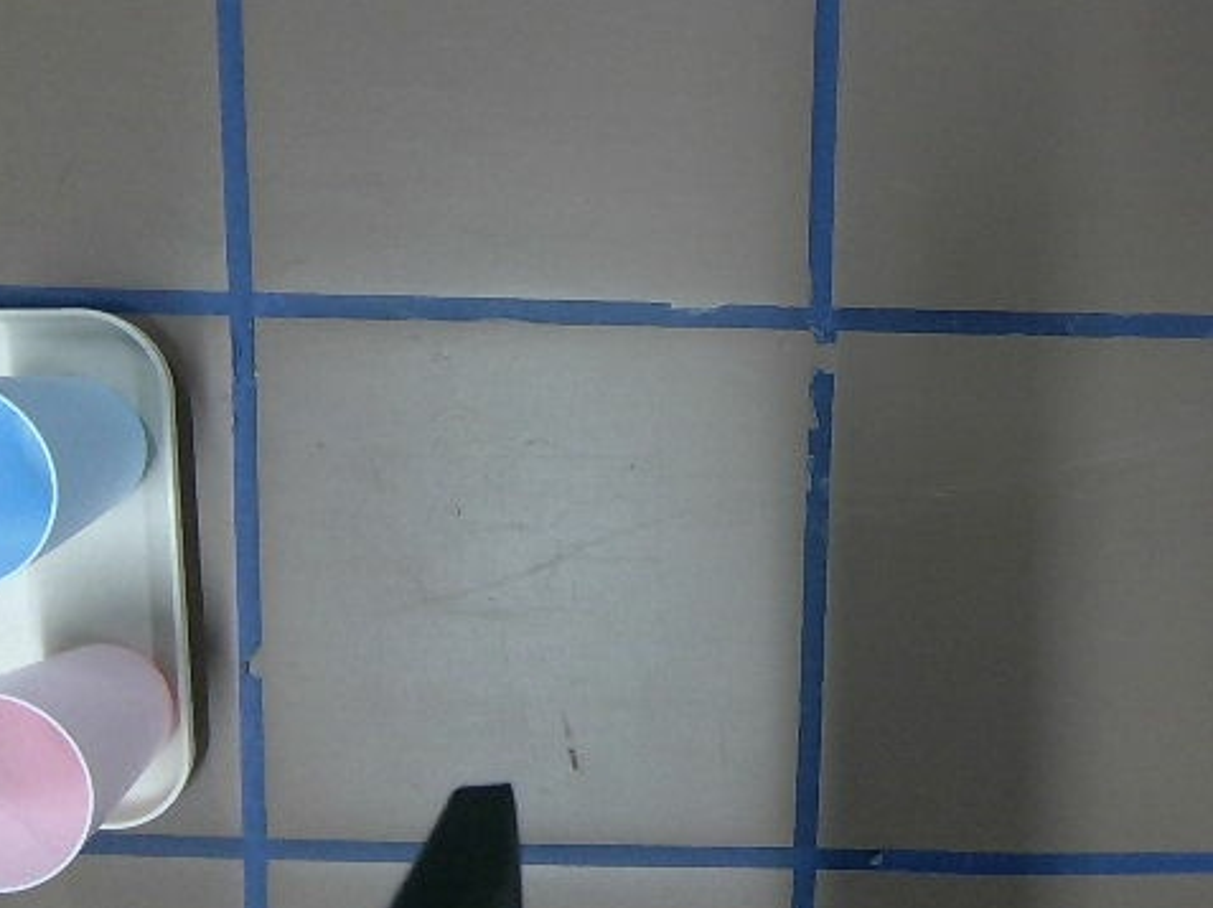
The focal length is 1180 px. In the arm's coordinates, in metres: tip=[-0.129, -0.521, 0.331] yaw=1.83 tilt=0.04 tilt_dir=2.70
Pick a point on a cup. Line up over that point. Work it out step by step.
Cup: at (102, 726)
Spot straight below the gripper: (795, 451)
Error right in the image ≈ -0.265 m
Error up in the image ≈ -0.089 m
Image right, in the arm's axes = (cos(yaw), sin(yaw)) = (cos(1.83), sin(1.83)) = (-0.256, 0.967)
Image up, in the arm's axes = (-sin(yaw), cos(yaw)) = (-0.967, -0.256)
Move = error right * image right + error up * image up = -0.265 * (-0.256, 0.967) + (-0.089) * (-0.967, -0.256) = (0.154, -0.233) m
Target = tip + move = (-0.129, -0.521) + (0.154, -0.233) = (0.025, -0.754) m
Length of the move = sqrt(0.154^2 + (-0.233)^2) = 0.279 m
Lined up to begin with (within 0.02 m)? 0.279 >= 0.02, so no
